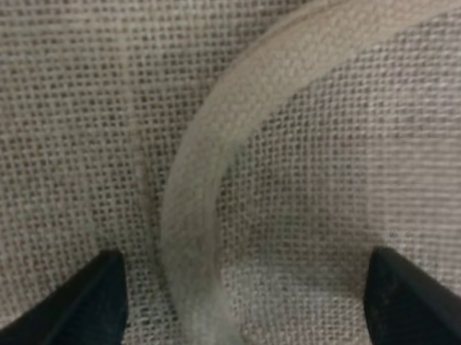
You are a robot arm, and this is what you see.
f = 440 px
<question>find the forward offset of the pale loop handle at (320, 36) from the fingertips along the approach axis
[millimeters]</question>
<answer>11 mm</answer>
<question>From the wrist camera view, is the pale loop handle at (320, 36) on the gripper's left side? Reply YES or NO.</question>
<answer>NO</answer>
